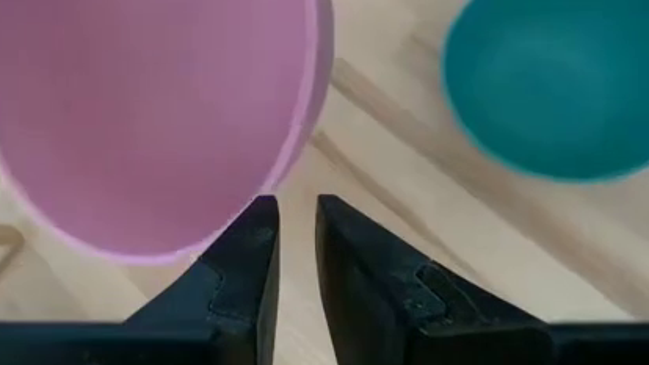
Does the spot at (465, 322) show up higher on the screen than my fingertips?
No.
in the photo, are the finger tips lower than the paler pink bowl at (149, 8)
Yes.
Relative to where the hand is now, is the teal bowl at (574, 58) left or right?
Right.
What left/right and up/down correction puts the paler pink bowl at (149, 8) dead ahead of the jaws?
5.5 centimetres left / 3.3 centimetres up.
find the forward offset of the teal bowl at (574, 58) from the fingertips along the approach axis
26.9 centimetres.
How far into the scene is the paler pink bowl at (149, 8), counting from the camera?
21.3 centimetres.
